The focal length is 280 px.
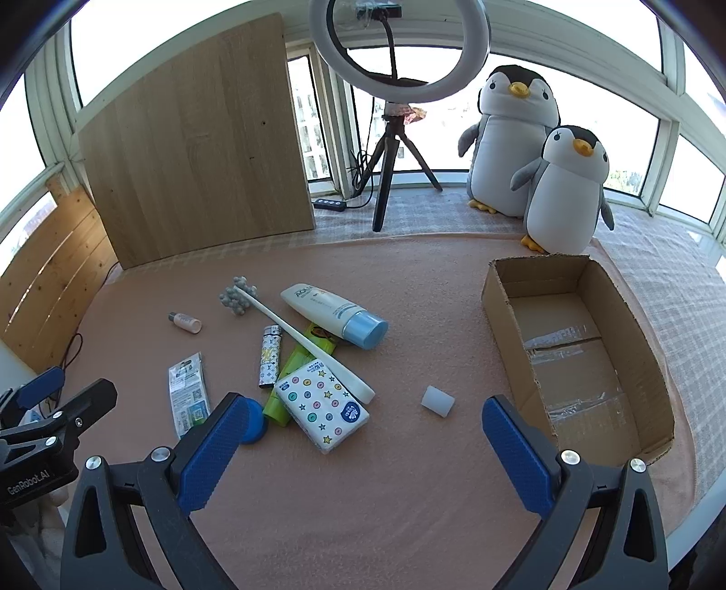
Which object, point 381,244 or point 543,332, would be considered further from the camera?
point 381,244

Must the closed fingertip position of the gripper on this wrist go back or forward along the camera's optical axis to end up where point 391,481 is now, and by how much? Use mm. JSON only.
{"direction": "forward", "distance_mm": 86}

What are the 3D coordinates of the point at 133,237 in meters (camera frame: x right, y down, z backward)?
(-0.535, -0.181, -0.466)

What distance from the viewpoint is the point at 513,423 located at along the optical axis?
0.079 meters

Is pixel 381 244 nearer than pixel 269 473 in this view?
No

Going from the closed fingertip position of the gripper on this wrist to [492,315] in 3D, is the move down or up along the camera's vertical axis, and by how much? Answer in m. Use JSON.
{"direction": "up", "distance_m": 0.036}

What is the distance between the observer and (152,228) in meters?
0.457

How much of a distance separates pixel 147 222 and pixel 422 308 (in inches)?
23.08

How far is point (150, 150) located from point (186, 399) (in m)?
0.465

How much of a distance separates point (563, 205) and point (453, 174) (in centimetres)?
29.2

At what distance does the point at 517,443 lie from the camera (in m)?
0.074

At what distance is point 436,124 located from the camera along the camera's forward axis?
45.6 centimetres

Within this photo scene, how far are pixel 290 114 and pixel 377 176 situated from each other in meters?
0.252

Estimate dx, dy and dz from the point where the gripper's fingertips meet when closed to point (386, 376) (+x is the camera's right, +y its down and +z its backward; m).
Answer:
(0.022, 0.026, -0.154)

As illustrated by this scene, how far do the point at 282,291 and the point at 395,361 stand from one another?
0.191 metres

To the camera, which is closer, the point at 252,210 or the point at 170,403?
the point at 170,403

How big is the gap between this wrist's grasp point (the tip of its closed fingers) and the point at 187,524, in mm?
99

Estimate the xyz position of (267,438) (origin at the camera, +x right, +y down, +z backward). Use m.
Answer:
(-0.099, 0.125, -0.252)

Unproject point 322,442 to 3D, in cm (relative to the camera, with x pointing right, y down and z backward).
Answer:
(-3.5, 10.6, -21.5)

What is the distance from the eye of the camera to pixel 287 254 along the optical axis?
437 millimetres

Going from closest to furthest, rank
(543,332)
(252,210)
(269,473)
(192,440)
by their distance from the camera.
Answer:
1. (192,440)
2. (269,473)
3. (543,332)
4. (252,210)

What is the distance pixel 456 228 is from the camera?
433mm

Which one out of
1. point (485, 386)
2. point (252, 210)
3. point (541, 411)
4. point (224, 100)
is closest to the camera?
point (541, 411)

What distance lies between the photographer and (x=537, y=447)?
0.217 ft

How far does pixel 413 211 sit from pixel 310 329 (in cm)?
29.8

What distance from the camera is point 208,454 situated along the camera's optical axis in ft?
0.229

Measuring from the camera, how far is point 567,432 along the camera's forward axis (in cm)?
20.7
